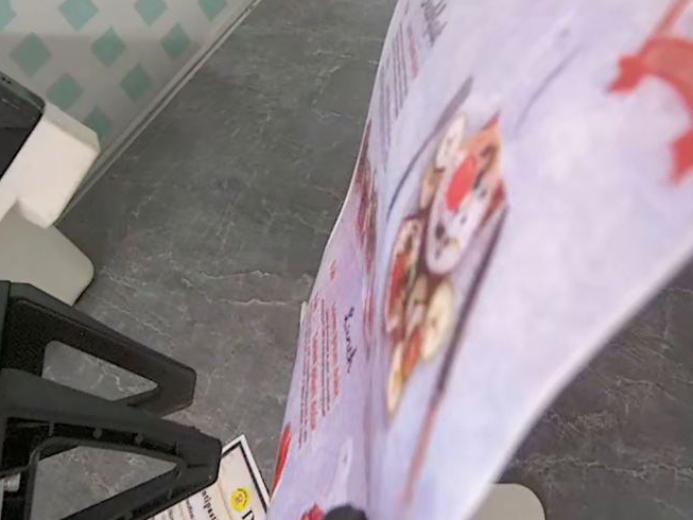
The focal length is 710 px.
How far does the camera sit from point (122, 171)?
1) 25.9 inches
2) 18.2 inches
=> 1
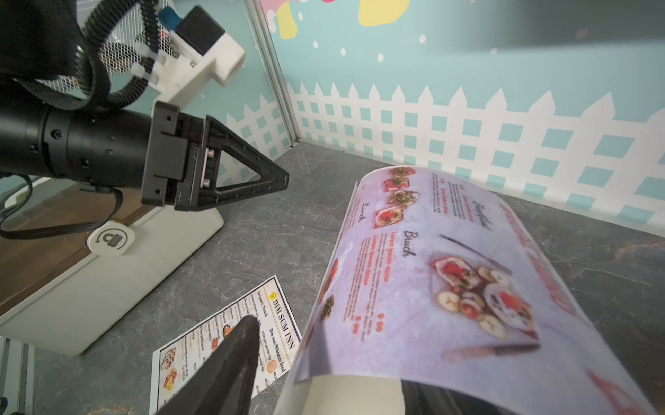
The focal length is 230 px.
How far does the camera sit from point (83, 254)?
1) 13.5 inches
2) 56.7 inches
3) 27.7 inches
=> 1
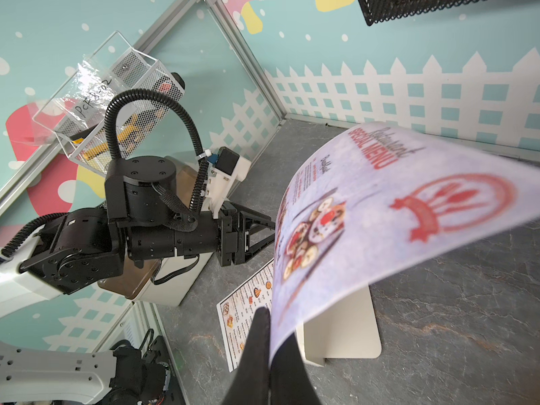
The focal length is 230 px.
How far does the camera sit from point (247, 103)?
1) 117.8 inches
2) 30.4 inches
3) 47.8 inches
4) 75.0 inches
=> 2
